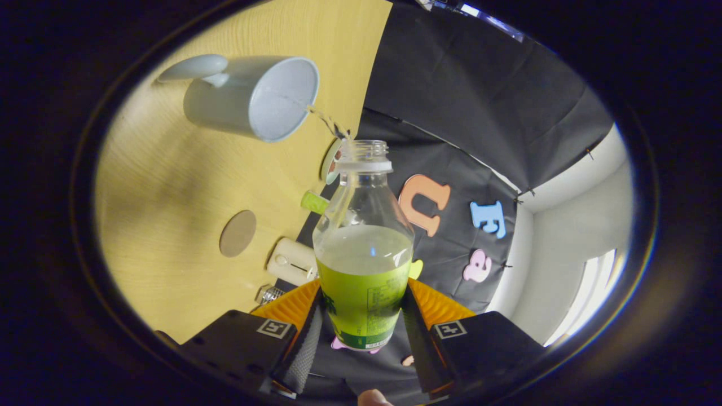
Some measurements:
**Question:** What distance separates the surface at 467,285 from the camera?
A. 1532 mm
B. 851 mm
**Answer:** B.

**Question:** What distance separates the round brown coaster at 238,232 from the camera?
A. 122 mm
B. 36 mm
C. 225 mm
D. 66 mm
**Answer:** C.

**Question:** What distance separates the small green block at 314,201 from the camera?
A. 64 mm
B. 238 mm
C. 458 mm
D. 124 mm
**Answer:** C.

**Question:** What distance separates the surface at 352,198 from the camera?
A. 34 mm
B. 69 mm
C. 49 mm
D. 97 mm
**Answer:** D.

